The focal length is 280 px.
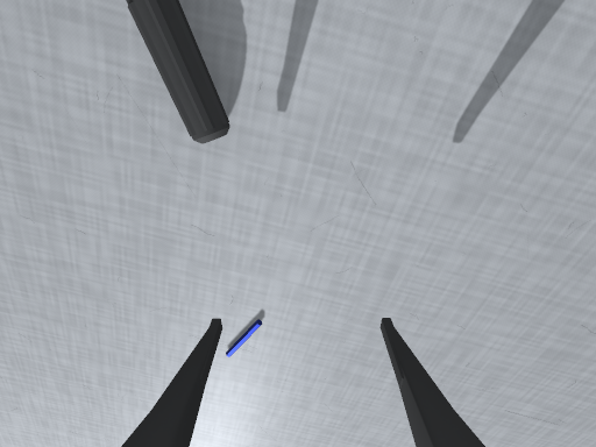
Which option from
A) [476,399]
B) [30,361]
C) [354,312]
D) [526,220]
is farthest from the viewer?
[30,361]

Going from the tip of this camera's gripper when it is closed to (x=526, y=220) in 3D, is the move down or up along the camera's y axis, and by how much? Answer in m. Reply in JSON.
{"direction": "up", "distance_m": 0.055}

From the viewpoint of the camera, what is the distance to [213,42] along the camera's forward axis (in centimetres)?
13.1

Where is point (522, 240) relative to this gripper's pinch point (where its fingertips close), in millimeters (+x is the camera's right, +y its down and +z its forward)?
(129, -43, 14)

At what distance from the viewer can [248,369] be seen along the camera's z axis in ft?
0.768

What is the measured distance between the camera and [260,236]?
17.6 cm

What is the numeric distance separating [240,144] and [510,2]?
13.4 cm

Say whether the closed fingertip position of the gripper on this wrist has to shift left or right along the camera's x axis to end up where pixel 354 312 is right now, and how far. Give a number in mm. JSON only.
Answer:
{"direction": "right", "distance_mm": 38}

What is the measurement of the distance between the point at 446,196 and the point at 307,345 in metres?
0.145

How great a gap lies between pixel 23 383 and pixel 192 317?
0.208m

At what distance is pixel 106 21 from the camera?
130mm

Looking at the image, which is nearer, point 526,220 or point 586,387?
point 526,220

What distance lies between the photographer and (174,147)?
0.506ft

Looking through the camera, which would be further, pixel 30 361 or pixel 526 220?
pixel 30 361

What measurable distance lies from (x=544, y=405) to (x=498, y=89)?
25.4 cm

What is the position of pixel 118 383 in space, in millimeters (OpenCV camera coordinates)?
(-165, 146, 256)

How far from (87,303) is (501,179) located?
28.8 centimetres

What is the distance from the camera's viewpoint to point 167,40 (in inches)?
4.47

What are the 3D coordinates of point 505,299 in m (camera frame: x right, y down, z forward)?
(0.136, 0.050, 0.183)

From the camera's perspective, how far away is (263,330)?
21.2 centimetres

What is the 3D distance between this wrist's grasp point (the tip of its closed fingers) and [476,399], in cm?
19.0

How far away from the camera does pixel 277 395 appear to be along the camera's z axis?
247 millimetres

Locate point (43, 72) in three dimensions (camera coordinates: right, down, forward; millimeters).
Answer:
(-129, -76, 142)

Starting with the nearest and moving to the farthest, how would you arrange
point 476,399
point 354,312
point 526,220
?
point 526,220 → point 354,312 → point 476,399

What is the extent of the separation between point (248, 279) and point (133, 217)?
0.083 meters

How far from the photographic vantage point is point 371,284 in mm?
186
